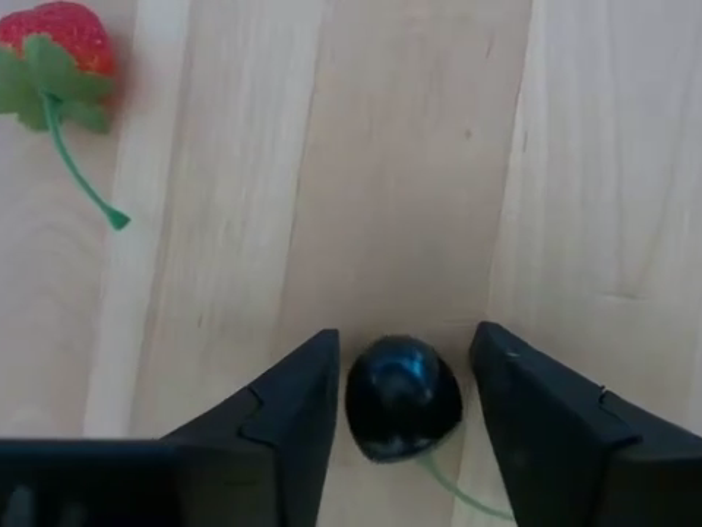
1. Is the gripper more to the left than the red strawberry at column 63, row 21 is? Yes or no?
No.
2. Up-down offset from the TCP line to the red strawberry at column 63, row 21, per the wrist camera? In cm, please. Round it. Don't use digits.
Up seven centimetres.
